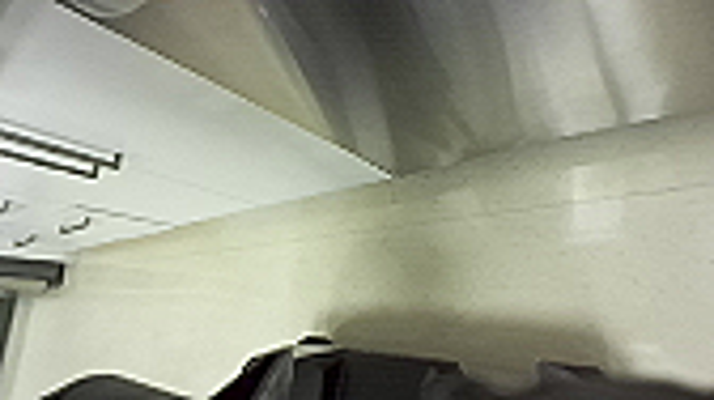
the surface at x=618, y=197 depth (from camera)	736 millimetres
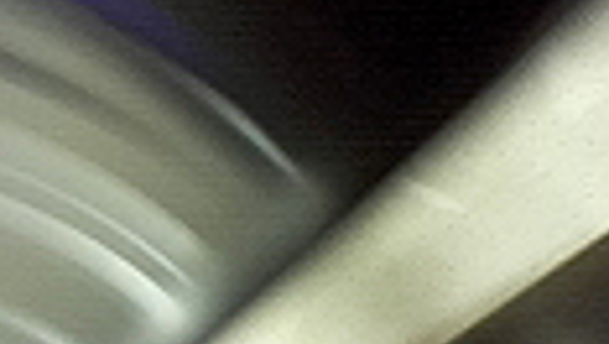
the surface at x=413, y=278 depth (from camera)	737 millimetres
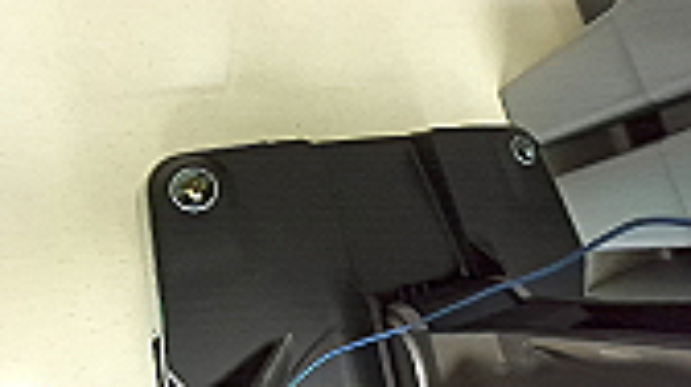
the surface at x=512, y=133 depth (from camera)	655 millimetres
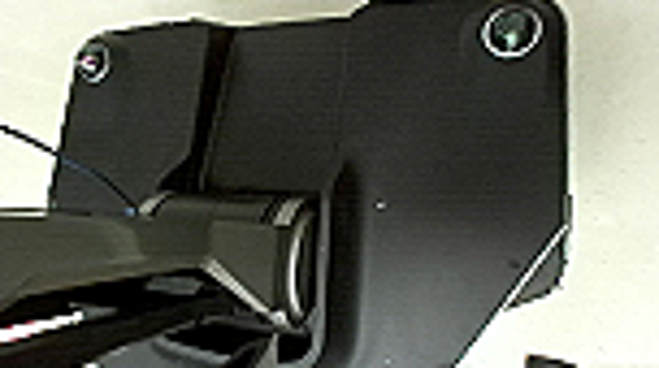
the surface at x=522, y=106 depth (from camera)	386 millimetres
